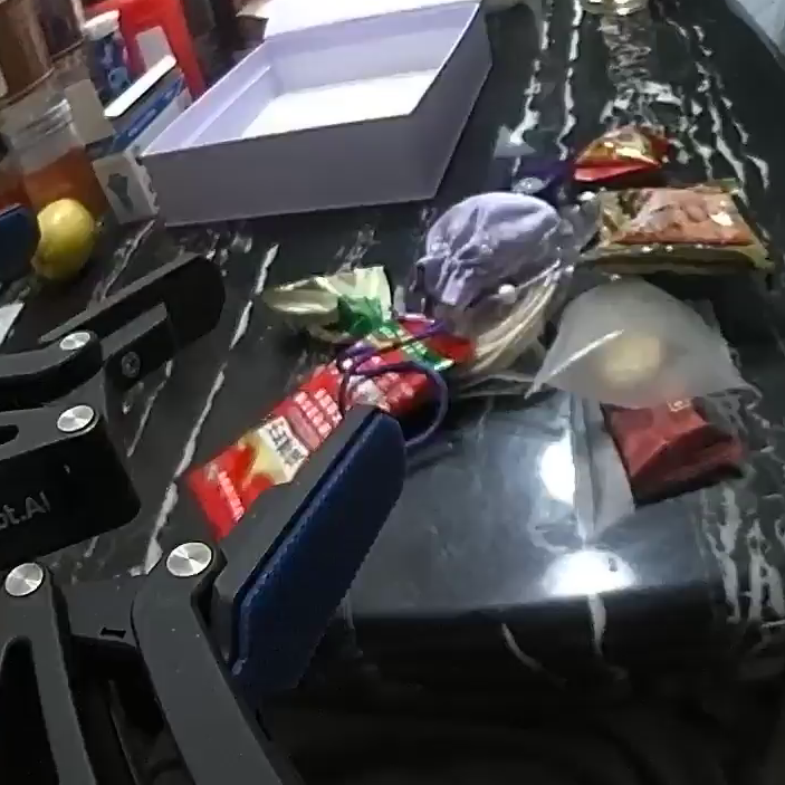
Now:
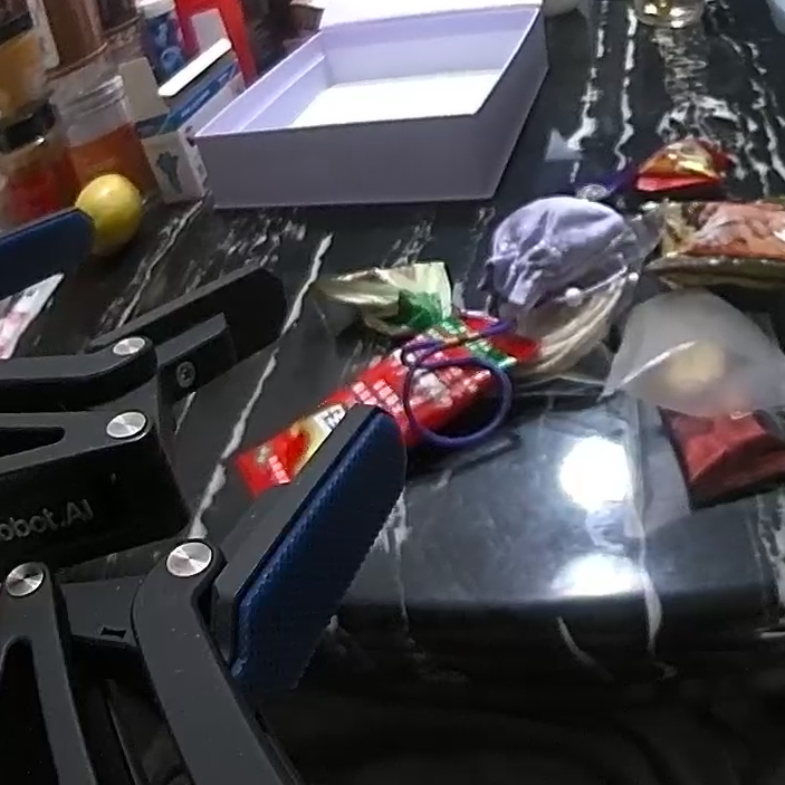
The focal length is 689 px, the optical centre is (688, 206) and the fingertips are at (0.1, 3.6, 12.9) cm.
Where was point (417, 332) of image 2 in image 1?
[357, 339]
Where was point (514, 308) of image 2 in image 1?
[447, 308]
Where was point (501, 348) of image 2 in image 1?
[437, 350]
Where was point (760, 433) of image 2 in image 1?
[702, 425]
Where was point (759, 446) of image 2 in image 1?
[701, 438]
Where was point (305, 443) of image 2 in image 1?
[252, 457]
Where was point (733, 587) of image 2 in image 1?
[678, 586]
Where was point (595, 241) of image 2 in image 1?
[527, 236]
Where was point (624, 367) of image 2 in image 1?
[553, 363]
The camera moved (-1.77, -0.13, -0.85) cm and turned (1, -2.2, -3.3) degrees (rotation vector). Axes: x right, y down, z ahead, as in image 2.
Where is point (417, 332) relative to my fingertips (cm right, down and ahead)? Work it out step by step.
In image 1: (357, 339)
Lens distortion: too large to triangulate
Depth by eye ≈ 31.0 cm
Right of the camera ≈ -13.1 cm
Down from the camera ≈ 6.1 cm
From the fingertips = (right, down, depth) − fingertips = (-13.1, 6.1, 31.0) − (0.1, 3.6, 12.9) = (-13.2, 2.5, 18.1) cm
Between the fingers? no
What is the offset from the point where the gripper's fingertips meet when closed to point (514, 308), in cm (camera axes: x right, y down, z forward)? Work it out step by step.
In image 1: (447, 308)
Lens distortion: too large to triangulate
Depth by eye ≈ 28.2 cm
Right of the camera ≈ -7.3 cm
Down from the camera ≈ 4.3 cm
From the fingertips = (right, down, depth) − fingertips = (-7.3, 4.3, 28.2) − (0.1, 3.6, 12.9) = (-7.4, 0.7, 15.3) cm
Between the fingers? no
